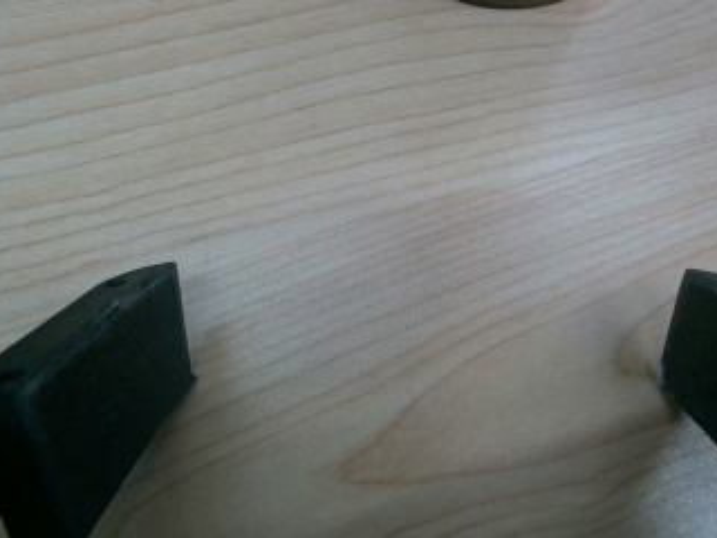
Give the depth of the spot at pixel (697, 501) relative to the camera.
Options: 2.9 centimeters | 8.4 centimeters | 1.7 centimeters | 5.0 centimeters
8.4 centimeters
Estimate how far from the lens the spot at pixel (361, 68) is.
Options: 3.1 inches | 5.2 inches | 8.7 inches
5.2 inches
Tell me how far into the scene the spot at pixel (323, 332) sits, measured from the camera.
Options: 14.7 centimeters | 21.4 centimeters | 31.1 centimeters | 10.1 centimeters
10.1 centimeters
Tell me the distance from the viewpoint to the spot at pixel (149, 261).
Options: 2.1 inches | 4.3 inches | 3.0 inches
4.3 inches
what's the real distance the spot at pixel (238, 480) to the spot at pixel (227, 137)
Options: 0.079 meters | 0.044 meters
0.079 meters
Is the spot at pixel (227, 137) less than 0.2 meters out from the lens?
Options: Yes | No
Yes
